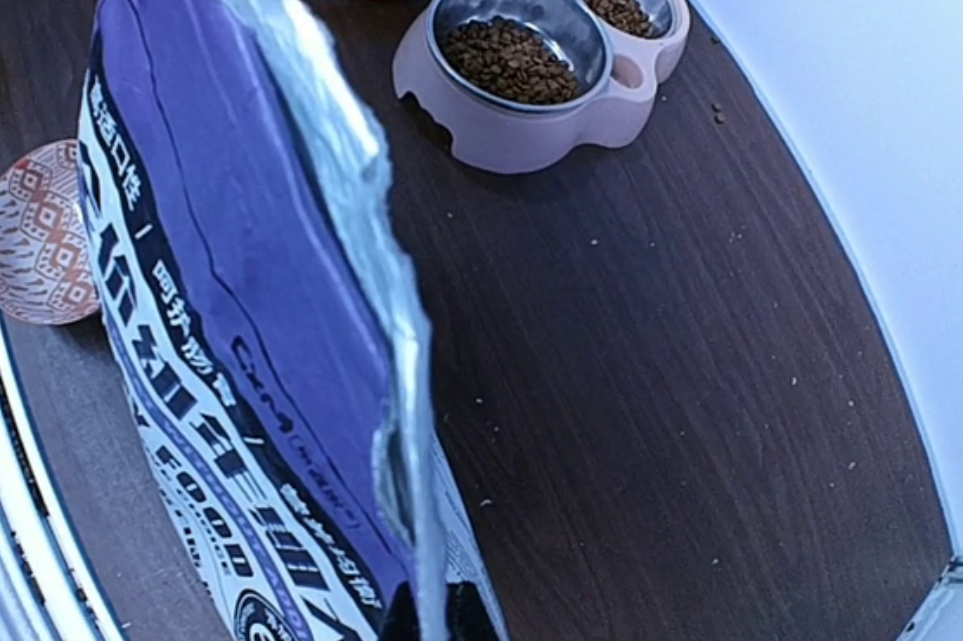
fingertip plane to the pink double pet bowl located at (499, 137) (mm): 349
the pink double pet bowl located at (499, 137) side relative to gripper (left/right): right
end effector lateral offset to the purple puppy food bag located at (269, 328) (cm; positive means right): -3
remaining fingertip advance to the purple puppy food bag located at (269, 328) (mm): 22
